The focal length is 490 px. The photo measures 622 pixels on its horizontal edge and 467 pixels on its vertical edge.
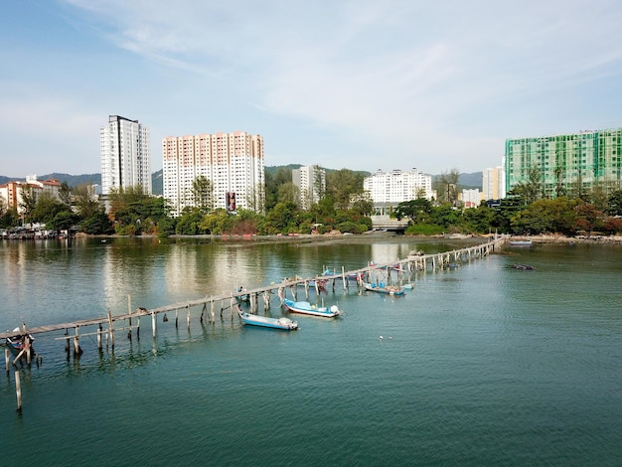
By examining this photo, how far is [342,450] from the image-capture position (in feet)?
57.6

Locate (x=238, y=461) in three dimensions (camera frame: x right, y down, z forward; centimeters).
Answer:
(-252, 799, 1700)

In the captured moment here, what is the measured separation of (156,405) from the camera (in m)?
20.9

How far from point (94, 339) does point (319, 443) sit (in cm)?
1819

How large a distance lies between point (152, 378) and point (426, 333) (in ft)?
55.3

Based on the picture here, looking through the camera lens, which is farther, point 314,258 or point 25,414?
point 314,258

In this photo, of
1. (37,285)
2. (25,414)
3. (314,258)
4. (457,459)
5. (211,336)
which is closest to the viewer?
(457,459)

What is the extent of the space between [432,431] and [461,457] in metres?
1.78

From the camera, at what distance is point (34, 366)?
25438mm

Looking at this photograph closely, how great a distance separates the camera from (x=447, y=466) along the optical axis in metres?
16.6

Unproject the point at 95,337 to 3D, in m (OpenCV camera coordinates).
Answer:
(-13.41, 6.47, 30.25)

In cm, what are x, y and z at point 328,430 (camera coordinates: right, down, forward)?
(68, 767, 1888)

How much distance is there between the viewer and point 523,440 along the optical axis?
59.5 feet

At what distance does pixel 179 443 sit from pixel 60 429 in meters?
4.96

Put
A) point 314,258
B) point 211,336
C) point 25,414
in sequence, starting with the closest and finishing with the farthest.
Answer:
point 25,414, point 211,336, point 314,258

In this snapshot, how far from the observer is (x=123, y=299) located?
4222cm

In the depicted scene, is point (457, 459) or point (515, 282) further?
point (515, 282)

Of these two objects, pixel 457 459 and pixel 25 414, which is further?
pixel 25 414

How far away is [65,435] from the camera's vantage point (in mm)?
18516

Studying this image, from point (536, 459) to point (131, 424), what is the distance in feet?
49.9

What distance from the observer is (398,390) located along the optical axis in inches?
875

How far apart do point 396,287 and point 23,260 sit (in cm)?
6040

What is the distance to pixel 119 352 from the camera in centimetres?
2748
